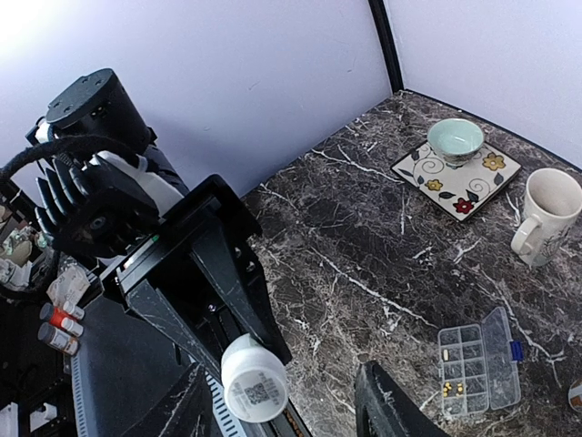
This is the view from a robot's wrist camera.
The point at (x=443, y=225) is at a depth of 51.0 centimetres.
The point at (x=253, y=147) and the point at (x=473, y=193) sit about 52.7 centimetres from each other.
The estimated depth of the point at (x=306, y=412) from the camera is 39.9 centimetres.
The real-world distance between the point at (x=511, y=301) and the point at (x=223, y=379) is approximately 45.7 centimetres.
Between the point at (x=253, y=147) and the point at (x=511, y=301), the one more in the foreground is the point at (x=511, y=301).
